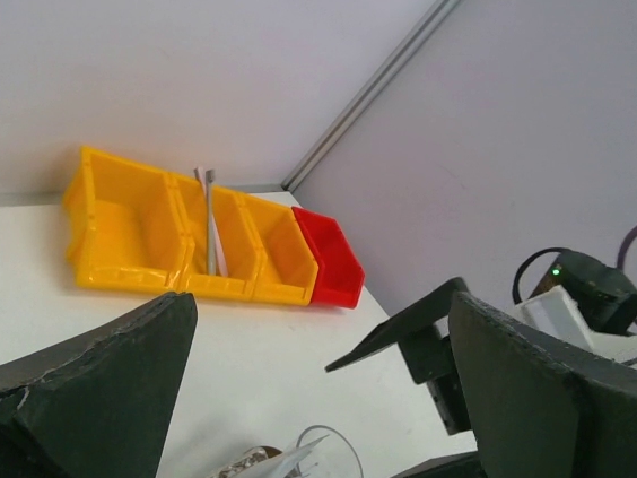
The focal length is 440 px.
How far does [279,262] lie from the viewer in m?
0.790

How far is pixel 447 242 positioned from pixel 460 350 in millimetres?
804

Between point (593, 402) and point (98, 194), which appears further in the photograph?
point (98, 194)

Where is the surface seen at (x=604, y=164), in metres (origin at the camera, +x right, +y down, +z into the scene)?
(0.487, -0.127, 0.749)

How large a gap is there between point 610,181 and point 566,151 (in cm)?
8.6

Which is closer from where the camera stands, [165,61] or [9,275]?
[9,275]

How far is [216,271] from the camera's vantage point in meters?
0.666

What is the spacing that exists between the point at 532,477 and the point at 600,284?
0.292m

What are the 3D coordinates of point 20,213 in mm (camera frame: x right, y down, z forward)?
(-356, -31, 523)

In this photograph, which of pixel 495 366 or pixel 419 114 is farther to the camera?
pixel 419 114

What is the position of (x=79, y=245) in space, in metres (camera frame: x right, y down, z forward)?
(-0.266, 0.008, 0.490)

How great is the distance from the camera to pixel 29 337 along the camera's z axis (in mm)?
435

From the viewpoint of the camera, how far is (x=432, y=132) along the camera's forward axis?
897mm

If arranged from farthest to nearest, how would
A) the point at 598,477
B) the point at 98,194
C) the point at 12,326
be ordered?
the point at 98,194, the point at 12,326, the point at 598,477

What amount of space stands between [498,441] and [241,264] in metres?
0.578

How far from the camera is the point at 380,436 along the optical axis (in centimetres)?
67.2

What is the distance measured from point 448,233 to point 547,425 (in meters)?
0.852

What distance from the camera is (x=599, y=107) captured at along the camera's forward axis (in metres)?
0.743

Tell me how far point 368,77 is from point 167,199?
52.3cm

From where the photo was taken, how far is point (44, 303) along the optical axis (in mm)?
469

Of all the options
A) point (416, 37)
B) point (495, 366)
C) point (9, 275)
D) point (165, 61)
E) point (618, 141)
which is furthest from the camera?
point (416, 37)

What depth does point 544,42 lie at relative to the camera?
77.4 centimetres

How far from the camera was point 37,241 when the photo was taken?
0.514 m
